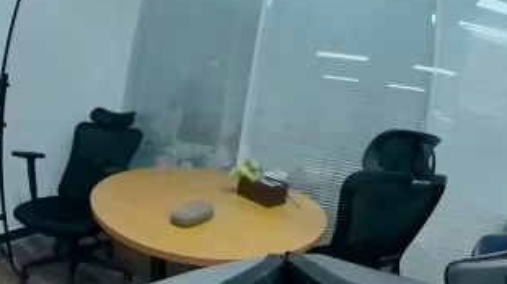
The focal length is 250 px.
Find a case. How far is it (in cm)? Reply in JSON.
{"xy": [194, 216], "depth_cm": 71.9}
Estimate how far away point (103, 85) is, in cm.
167.3
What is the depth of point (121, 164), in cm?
149.7
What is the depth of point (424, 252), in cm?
124.5
